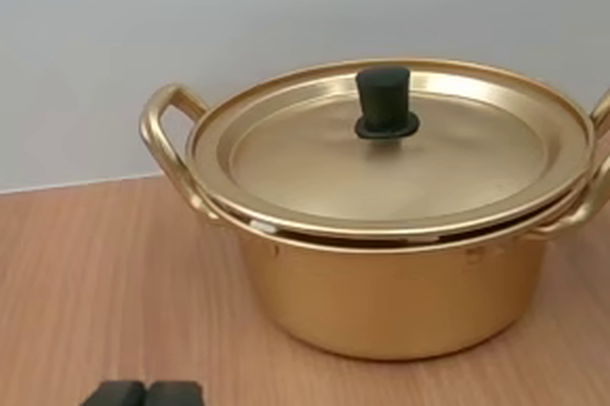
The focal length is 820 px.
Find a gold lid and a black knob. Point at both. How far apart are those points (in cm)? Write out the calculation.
Gold lid: at (299, 158), depth: about 33.8 cm
Black knob: at (383, 87), depth: about 32.7 cm
Gap in the image plane: about 4.3 cm
Depth gap = 33.8 - 32.7 = 1.1 cm
Straight-line distance = sqrt(gap in the image plane^2 + depth gap^2) = sqrt(4.3^2 + 1.1^2) = 4.4 cm
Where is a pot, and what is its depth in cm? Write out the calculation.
Position in the image: (394, 200)
Opposite edges: (398, 65), (415, 359)
Size in pixels = sqrt((415 - 398)^2 + (359 - 65)^2) = 294 px
Physical size: about 11.8 cm
Depth = focal length * physical size / size in pixels = 820 * 11.8 / 294 = 32.9 cm
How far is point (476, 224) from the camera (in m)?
0.281
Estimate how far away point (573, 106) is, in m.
0.339
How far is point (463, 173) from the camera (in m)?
0.310
